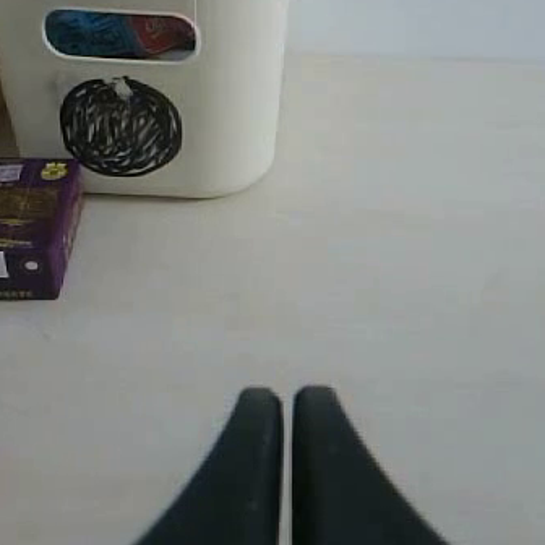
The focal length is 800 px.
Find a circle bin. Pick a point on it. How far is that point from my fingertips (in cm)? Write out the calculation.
Where the fingertips would meet: at (295, 441), depth ≈ 12.0 cm
Circle bin: at (210, 148), depth ≈ 45.1 cm
Forward = object depth - fingertip depth = 45.1 - 12.0 = 33.1 cm
Right of the fingertips ≈ -5.0 cm
Down from the fingertips ≈ -7.7 cm
Distance = √(forward² + right² + down²) = √(33.1² + (-5.0)² + (-7.7)²) = 34.3 cm
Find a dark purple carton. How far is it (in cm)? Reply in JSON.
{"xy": [7, 253], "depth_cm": 38.2}
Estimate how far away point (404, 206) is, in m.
0.477
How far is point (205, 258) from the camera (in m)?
0.430
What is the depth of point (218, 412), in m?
0.342
